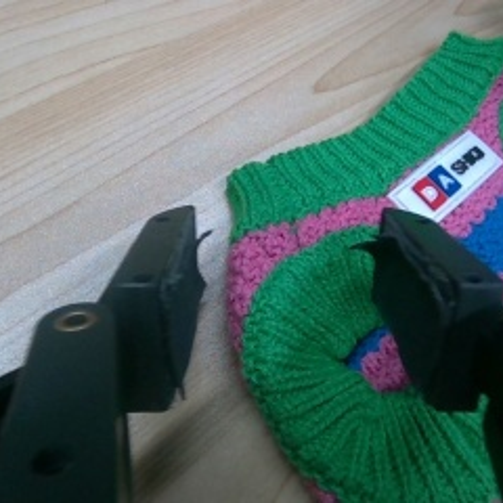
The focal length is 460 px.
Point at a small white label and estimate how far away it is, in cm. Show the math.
Position in the image: (449, 177)
Edges: (428, 160), (464, 198)
Span in pixels = sqrt((464 - 428)^2 + (198 - 160)^2) = 52 px
Physical span: about 1.4 cm
Distance from the camera = focal length * physical span / span in pixels = 460 * 1.4 / 52 = 12.4 cm
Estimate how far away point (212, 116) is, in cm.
13.4
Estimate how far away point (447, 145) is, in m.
0.131
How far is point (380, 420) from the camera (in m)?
0.088
